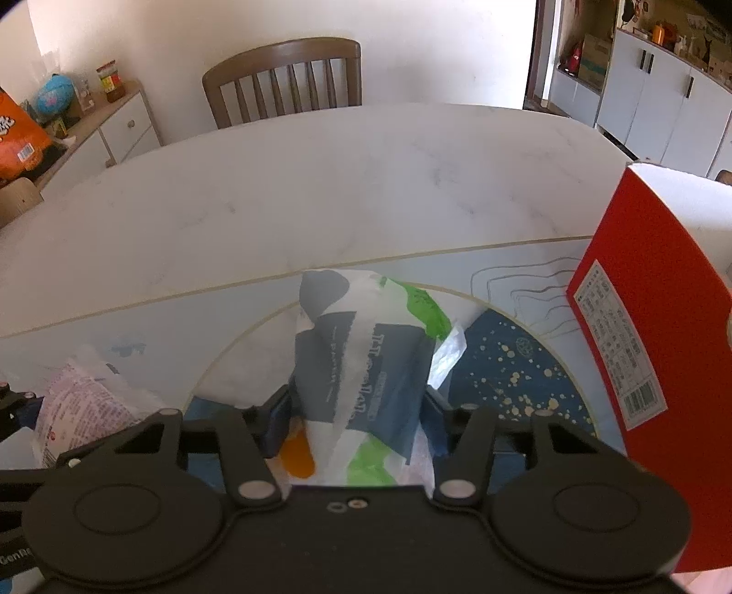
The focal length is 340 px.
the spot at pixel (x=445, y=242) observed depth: 24.5 centimeters
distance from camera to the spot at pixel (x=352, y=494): 5.6 centimeters
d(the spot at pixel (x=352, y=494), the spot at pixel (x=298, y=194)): 27.8 centimeters
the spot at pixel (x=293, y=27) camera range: 71.8 centimeters
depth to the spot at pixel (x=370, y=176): 30.0 centimeters
